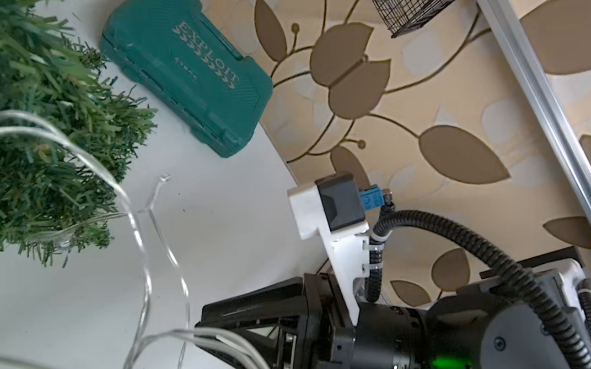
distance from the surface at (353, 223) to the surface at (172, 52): 44.9 centimetres.
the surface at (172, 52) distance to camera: 56.2 centimetres.
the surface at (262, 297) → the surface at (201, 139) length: 38.8 centimetres.
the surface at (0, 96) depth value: 14.8 centimetres.
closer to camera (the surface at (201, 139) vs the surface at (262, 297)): The surface at (262, 297).
